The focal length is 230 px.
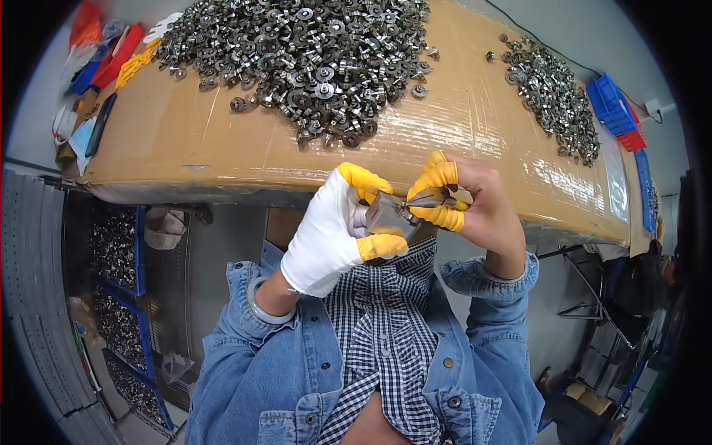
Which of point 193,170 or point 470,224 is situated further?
point 193,170

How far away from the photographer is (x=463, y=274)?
30.2 centimetres

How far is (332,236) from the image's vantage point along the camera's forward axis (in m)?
0.193

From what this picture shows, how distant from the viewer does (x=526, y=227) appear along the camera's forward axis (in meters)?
0.288

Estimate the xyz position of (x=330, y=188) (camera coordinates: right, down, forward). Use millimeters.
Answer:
(-14, -34, 197)

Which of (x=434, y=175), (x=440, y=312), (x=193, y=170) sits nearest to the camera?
(x=434, y=175)

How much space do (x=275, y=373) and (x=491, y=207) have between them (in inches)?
10.48

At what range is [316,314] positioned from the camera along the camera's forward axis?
30.1cm

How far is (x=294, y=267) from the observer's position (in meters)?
0.204

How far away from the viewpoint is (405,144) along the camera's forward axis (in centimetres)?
26.9

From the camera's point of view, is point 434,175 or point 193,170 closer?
point 434,175

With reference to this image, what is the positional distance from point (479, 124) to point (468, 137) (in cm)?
3.7

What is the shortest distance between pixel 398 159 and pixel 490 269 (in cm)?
18.0

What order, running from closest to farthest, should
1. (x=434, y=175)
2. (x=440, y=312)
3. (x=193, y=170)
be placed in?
(x=434, y=175)
(x=193, y=170)
(x=440, y=312)

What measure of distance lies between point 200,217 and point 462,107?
3.379ft

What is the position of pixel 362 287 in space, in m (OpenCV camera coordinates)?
(0.027, 0.104, 0.392)

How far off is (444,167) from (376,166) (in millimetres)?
110

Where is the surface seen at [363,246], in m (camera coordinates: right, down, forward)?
(0.014, 0.015, 0.191)

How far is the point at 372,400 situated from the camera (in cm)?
17.7

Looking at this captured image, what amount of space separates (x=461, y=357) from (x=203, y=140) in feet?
1.465

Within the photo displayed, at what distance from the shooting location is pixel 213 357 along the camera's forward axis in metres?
0.222

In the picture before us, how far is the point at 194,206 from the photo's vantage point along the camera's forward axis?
33.99 inches

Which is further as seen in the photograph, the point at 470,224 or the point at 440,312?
the point at 440,312
